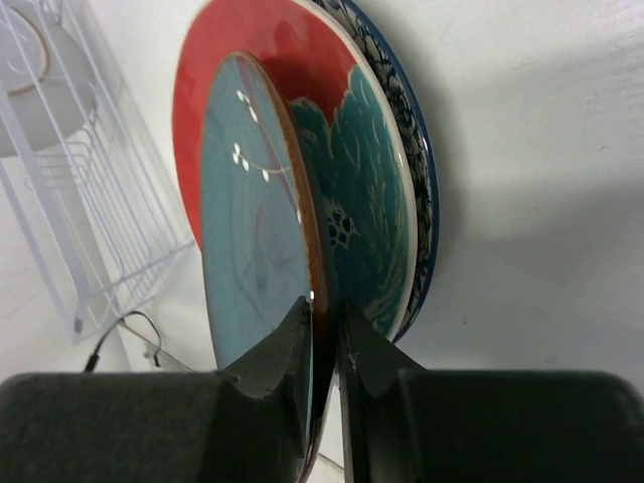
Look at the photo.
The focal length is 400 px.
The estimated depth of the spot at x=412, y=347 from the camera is 8.6 in.
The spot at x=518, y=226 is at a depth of 6.1 in.
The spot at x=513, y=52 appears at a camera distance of 5.4 in.
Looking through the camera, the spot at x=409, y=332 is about 8.5 in away.
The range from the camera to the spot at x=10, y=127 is 13.0 in.
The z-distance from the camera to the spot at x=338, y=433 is 12.0 in.
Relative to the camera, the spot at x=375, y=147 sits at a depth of 6.2 in.
